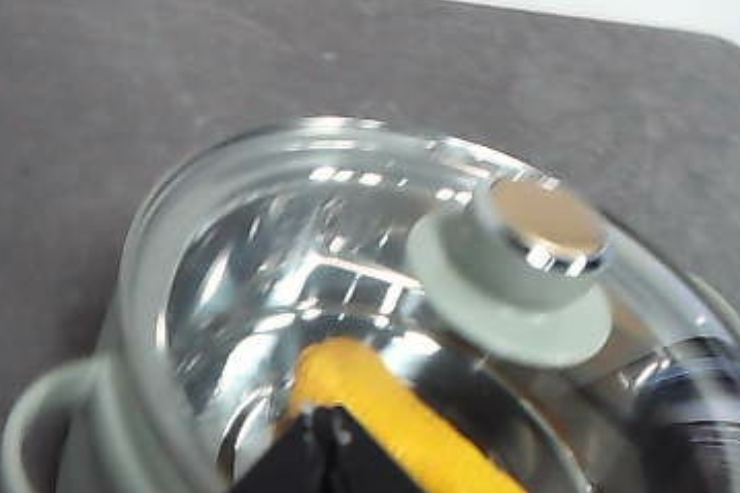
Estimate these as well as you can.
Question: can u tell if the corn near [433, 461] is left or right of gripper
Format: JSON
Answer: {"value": "right"}

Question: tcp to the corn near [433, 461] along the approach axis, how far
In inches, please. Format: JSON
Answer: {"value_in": 7.0}

